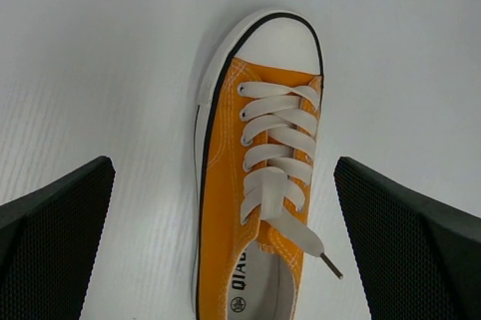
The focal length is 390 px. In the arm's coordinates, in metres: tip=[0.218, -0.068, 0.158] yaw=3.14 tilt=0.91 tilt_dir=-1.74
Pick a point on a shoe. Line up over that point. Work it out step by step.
Shoe: pixel (261, 88)
Where the gripper would land: (184, 149)
Gap right in the picture ~ 0.046 m
Gap up in the picture ~ 0.042 m
Picture right, in the arm's axes = (cos(yaw), sin(yaw)) = (cos(3.14), sin(3.14)) = (-1.000, 0.002)
Picture up, in the arm's axes = (-sin(yaw), cos(yaw)) = (-0.002, -1.000)
Move = gap right * picture right + gap up * picture up = 0.046 * (-1.000, 0.002) + 0.042 * (-0.002, -1.000) = (-0.046, -0.042) m
Target = tip + move = (0.218, -0.068) + (-0.046, -0.042) = (0.172, -0.110) m
Length of the move = sqrt((-0.046)**2 + (-0.042)**2) = 0.062 m
Lined up already (within 0.02 m)? 0.062 >= 0.02, so no
